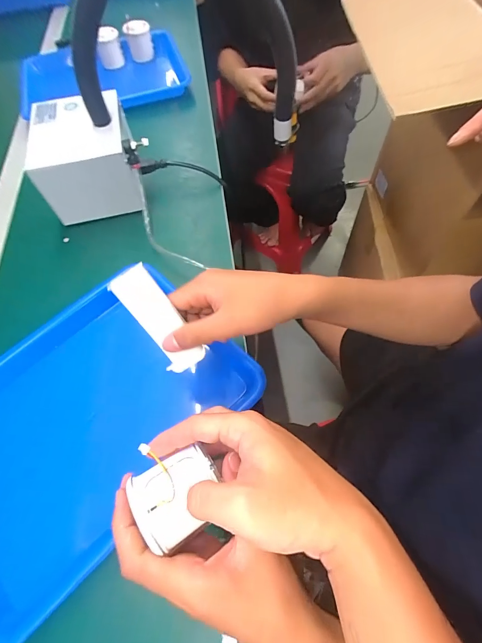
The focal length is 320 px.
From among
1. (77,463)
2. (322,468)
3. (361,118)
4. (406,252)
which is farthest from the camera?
(361,118)

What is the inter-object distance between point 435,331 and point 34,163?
0.58 m

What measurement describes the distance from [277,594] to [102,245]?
19.79 inches

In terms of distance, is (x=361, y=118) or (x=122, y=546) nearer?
(x=122, y=546)

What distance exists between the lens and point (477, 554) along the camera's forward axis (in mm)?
237

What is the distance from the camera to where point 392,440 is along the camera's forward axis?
419 millimetres

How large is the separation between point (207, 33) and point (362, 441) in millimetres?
1041

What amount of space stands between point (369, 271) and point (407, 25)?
0.51 metres

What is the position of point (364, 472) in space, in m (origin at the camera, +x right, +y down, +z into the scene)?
(0.165, 0.202, 0.426)

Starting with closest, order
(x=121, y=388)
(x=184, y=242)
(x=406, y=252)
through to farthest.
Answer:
(x=121, y=388) < (x=184, y=242) < (x=406, y=252)

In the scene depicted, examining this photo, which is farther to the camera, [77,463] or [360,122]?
[360,122]

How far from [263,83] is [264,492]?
891mm

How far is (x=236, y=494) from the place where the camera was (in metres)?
0.17

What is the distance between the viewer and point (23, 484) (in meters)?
0.36

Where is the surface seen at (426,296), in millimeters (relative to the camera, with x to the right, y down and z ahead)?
(194, -26, 333)

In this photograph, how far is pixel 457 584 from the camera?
0.24 m

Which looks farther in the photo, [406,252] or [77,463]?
[406,252]

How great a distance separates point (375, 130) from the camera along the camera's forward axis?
3.767ft

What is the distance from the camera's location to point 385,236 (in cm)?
79.3

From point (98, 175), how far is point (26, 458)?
377 millimetres

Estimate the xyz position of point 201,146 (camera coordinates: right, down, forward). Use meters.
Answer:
(-0.075, -0.336, 0.611)

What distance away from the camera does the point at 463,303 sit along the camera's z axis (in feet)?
1.11

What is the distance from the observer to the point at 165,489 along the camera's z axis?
22.0 cm
